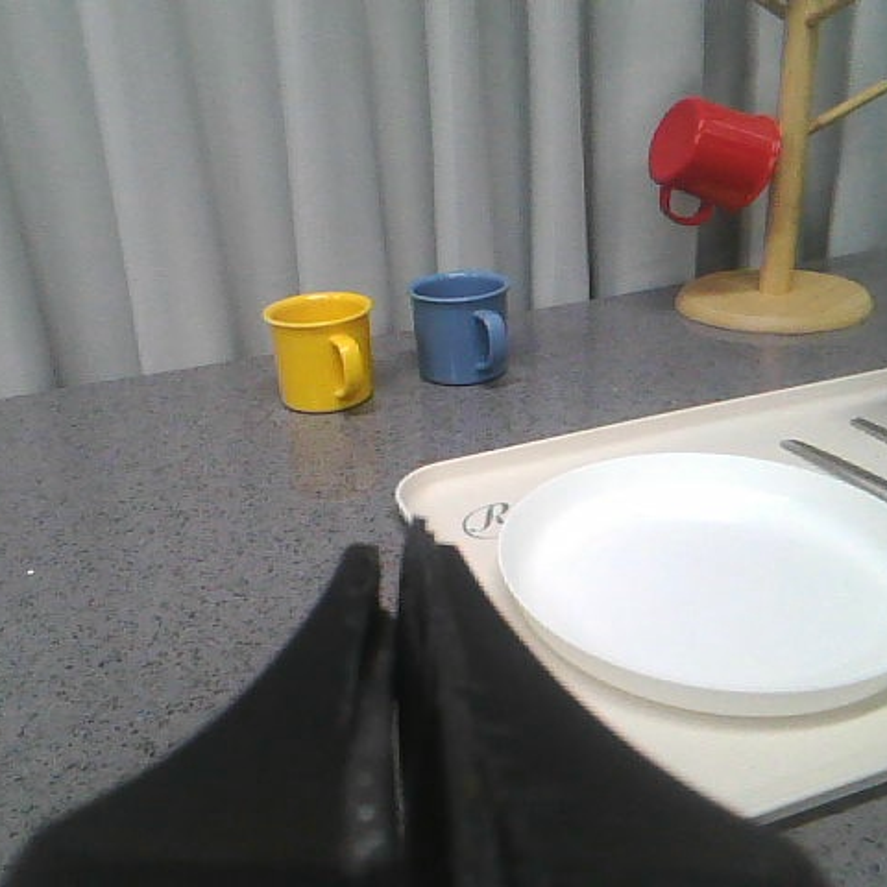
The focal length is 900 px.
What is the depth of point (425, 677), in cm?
9.2
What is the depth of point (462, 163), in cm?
74.9
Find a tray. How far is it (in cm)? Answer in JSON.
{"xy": [771, 767], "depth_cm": 30.8}
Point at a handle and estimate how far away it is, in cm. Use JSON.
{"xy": [703, 213], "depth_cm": 71.8}
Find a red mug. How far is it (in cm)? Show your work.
Position in the image: (714, 152)
Edges: (651, 149), (768, 182)
Span in pixels = sqrt((768 - 651)^2 + (182 - 149)^2) = 122 px
Real span: about 9.4 cm
Distance from the camera = focal length * real span / span in pixels = 900 * 9.4 / 122 = 69.3 cm
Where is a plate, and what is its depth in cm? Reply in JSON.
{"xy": [710, 583], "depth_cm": 40.4}
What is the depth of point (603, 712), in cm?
33.6
